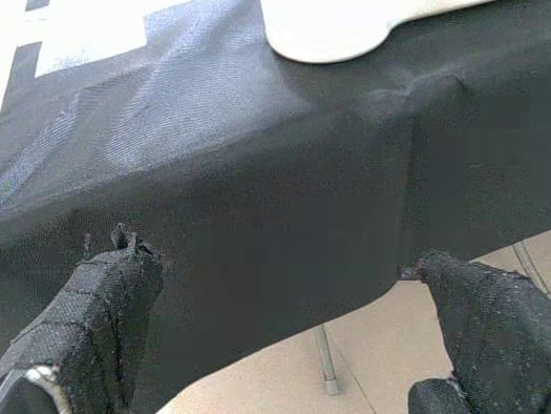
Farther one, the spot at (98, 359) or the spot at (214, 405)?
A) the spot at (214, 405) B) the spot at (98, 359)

A)

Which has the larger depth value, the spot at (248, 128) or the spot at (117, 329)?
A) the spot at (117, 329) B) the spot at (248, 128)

B)

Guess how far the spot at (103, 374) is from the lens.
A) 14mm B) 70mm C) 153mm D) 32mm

B)

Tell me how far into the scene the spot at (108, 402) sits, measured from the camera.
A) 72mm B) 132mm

A)

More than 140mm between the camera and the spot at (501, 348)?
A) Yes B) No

B)

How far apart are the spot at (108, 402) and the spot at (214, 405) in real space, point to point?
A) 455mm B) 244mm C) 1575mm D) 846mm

D)

